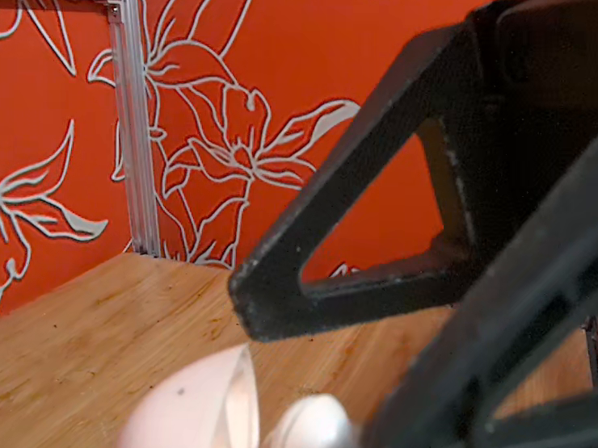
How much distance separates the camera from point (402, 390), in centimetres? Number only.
7
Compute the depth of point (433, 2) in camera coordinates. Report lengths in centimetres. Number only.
71
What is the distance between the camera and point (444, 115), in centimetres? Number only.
15
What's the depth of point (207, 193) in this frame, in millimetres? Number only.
937
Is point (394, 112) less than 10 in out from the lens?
yes
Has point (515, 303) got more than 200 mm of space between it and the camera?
no
